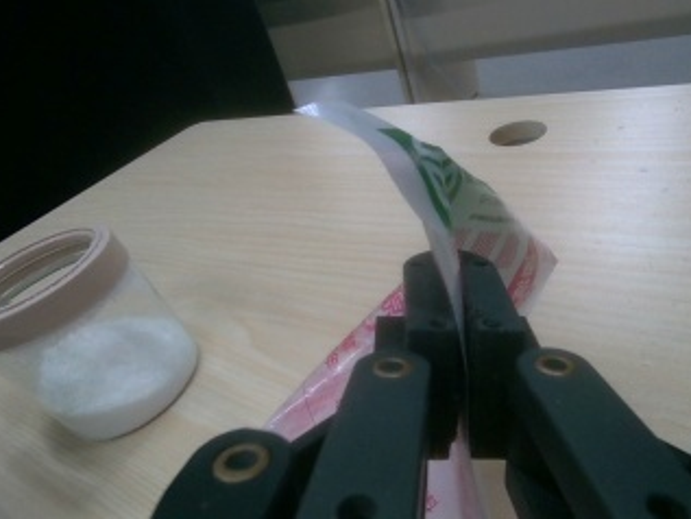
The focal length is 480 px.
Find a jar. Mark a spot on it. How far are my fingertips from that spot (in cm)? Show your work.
Where the fingertips would meet: at (437, 285), depth ≈ 11.2 cm
Jar: at (59, 315), depth ≈ 21.2 cm
Ahead = object depth − fingertip depth = 21.2 − 11.2 = 10.0 cm
Right of the fingertips ≈ -16.2 cm
Down from the fingertips ≈ 2.0 cm
Distance = √(ahead² + right² + down²) = √(10.0² + (-16.2)² + 2.0²) = 19.1 cm
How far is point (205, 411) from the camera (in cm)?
25.7
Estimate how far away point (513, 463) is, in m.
0.07
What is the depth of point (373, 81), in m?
1.91
